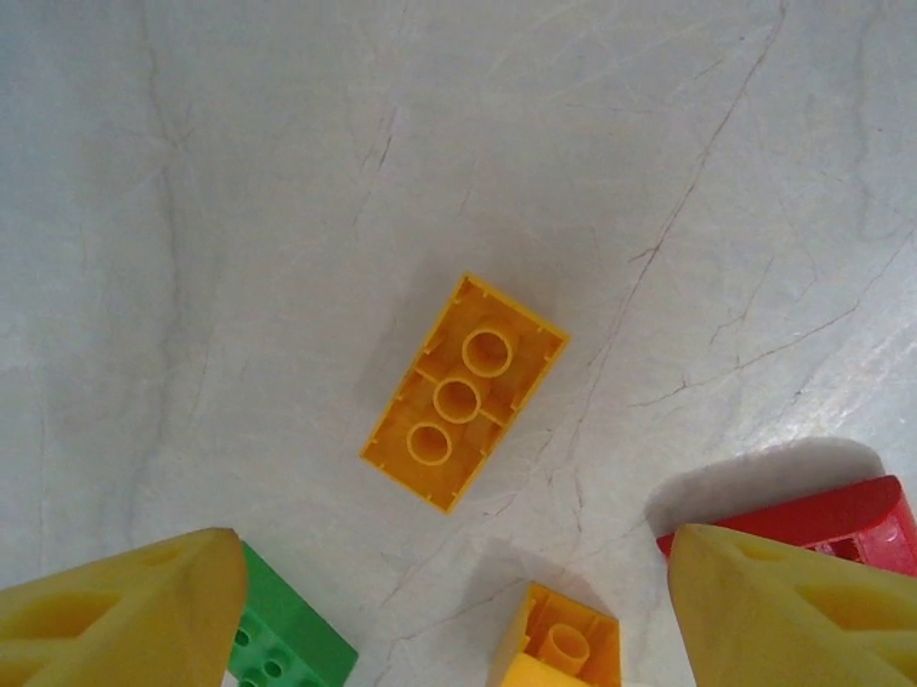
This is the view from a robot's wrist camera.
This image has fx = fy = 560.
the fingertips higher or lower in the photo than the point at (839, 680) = higher
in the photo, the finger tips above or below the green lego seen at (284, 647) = above
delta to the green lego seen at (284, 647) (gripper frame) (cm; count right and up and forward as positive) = [-6, -11, 6]
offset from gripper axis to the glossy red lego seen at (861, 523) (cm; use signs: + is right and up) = [10, -3]
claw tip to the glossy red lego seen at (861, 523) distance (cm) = 11
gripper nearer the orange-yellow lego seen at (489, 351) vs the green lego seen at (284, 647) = orange-yellow lego
